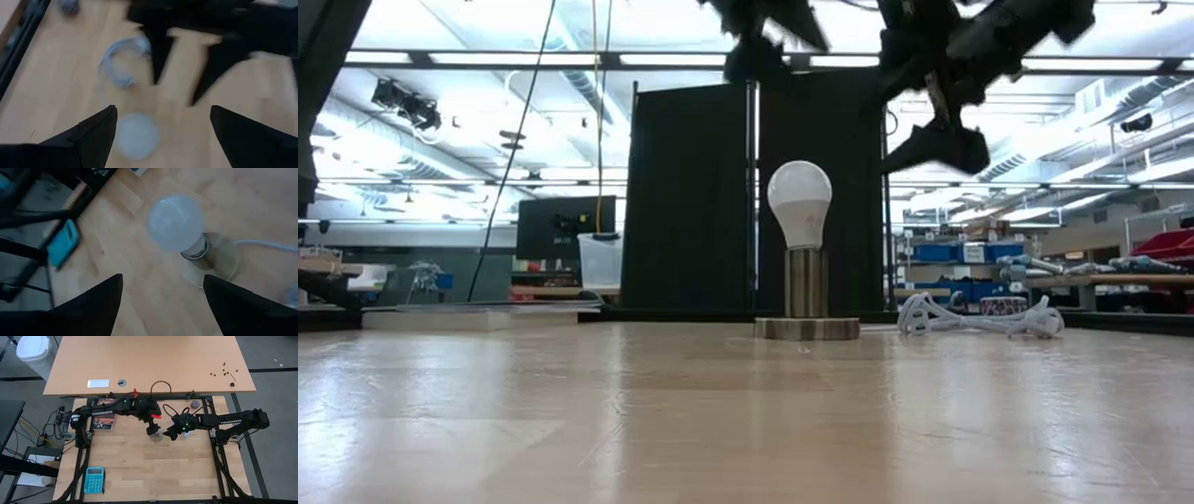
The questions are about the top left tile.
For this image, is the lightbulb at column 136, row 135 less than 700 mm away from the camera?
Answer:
Yes.
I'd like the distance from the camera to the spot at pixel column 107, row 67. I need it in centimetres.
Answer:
37.8 cm.
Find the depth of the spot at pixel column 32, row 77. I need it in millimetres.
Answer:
348 mm.
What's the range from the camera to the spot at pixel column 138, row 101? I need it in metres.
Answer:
0.357 m.
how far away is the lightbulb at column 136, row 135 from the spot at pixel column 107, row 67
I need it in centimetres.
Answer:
18.0 cm.
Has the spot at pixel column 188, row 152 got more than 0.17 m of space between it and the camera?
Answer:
Yes.
